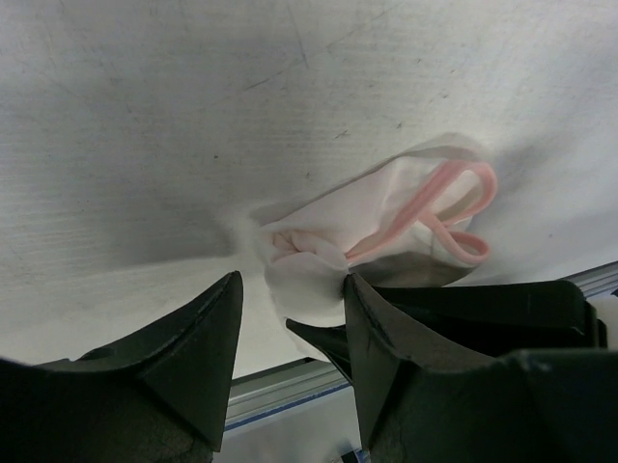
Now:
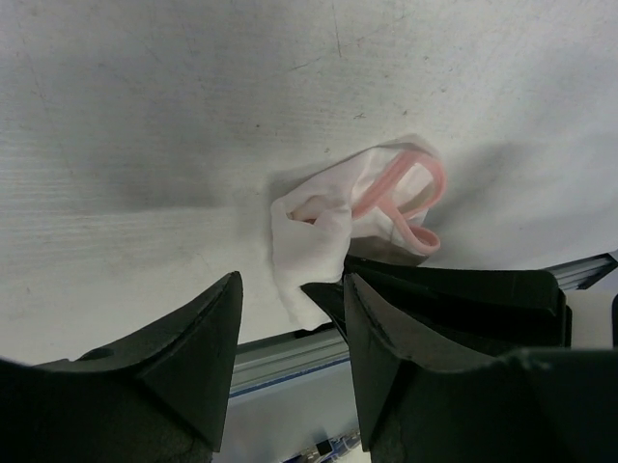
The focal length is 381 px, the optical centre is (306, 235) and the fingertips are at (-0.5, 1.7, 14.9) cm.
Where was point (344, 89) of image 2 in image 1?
[318, 105]
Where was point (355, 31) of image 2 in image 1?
[323, 35]
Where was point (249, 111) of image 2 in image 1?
[201, 141]
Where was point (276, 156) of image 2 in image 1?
[248, 188]
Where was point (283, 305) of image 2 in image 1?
[288, 335]
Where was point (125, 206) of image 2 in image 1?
[79, 261]
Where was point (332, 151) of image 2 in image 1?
[314, 177]
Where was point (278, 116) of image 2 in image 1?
[239, 143]
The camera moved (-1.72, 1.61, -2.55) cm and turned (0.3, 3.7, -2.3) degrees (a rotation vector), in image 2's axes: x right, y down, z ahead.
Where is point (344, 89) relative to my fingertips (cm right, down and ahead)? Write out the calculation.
In image 1: (318, 105)
Lens distortion: small
Without the rotation = (318, 105) rotated by (-0.3, -3.7, 2.3) degrees = (299, 107)
Disparity in x = 299 - 344 = -45 px
Pixels from centre = 299 - 306 = -7 px
Depth = (focal length * move right - pixels from centre * move ahead) / disparity = (381 * (-1.72) - (-7) * (-2.55)) / (-45) = (-655.32 - 17.85) / (-45) = -673.17 / (-45) = 15.0 cm
Right of the camera = (x - centre x) * depth / focal length = (344 - 306) * 15.0 / 381 = 1.5 cm
Down from the camera = (y - centre y) * depth / focal length = (89 - 235) * 15.0 / 381 = -5.7 cm
From the fingertips = (right, down, depth) - fingertips = (1.5, -5.7, 15.0) - (-0.5, 1.7, 14.9) = (2.0, -7.4, 0.1) cm
Between the fingers? no
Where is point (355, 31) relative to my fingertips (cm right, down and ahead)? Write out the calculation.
In image 1: (323, 35)
Lens distortion: small
Without the rotation = (323, 35) rotated by (-0.3, -3.7, 2.3) degrees = (306, 38)
Disparity in x = 306 - 355 = -49 px
Pixels from centre = 306 - 306 = 0 px
Depth = (focal length * move right - pixels from centre * move ahead) / disparity = (381 * (-1.72) - 0 * (-2.55)) / (-49) = (-655.32 - 0) / (-49) = -655.32 / (-49) = 13.4 cm
Right of the camera = (x - centre x) * depth / focal length = (355 - 306) * 13.4 / 381 = 1.7 cm
Down from the camera = (y - centre y) * depth / focal length = (31 - 235) * 13.4 / 381 = -7.2 cm
From the fingertips = (right, down, depth) - fingertips = (1.7, -7.2, 13.4) - (-0.5, 1.7, 14.9) = (2.2, -8.9, -1.5) cm
Between the fingers? no
